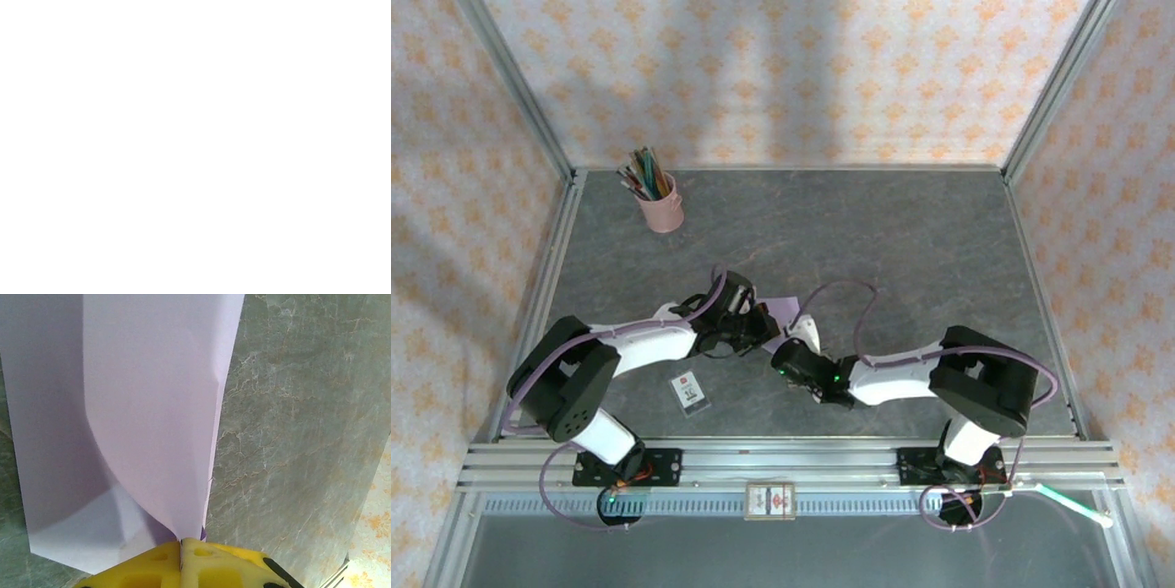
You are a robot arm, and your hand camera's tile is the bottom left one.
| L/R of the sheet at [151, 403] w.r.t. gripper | Left |
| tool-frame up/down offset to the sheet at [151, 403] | Up by 4.0 cm |
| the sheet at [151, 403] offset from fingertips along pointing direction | 4.4 cm |
